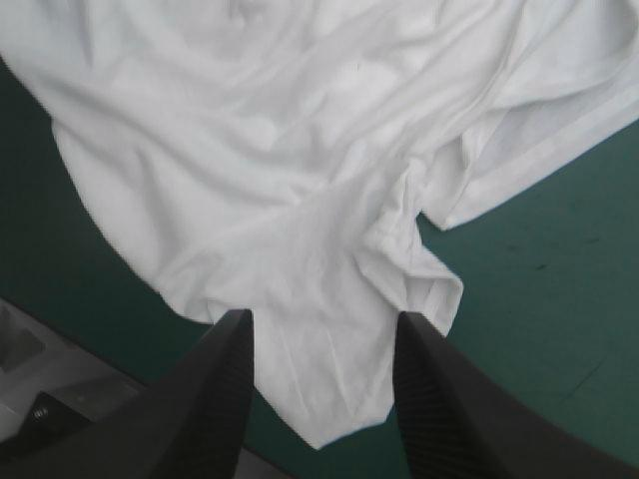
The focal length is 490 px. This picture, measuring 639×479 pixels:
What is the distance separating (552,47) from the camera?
291 mm

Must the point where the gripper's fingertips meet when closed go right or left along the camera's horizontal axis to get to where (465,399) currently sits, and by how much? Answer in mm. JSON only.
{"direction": "right", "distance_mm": 22}

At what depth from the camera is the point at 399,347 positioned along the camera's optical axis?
113mm

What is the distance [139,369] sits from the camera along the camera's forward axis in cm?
31.1

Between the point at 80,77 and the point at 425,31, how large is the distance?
22.4 cm

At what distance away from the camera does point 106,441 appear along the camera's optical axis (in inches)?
2.62

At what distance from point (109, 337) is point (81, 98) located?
156 millimetres

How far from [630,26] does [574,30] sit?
31 millimetres

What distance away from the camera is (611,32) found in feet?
0.945

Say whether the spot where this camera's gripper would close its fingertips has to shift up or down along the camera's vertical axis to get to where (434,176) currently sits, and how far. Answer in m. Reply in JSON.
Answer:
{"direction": "up", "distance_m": 0.056}

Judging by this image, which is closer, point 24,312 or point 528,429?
point 528,429

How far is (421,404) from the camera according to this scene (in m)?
0.096

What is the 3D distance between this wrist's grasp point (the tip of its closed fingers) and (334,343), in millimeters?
176

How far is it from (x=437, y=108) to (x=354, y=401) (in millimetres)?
180

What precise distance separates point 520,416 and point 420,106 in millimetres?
245

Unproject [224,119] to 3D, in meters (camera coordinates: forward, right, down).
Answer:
(0.319, -0.061, -0.063)

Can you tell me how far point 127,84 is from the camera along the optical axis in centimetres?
33.2

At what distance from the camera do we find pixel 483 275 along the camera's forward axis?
0.938 feet

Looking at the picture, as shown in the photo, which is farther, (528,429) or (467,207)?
(467,207)

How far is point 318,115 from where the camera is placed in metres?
0.309

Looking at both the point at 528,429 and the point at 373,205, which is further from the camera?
the point at 373,205

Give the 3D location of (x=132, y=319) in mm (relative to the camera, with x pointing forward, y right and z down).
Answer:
(313, -117, 65)

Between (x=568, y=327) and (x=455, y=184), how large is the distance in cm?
10.1

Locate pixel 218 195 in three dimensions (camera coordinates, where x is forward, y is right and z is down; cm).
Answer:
(31.4, -6.4, -1.3)

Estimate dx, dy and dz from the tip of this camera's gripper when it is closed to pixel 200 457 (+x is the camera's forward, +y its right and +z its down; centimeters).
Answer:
(-4.7, -1.9, 0.4)
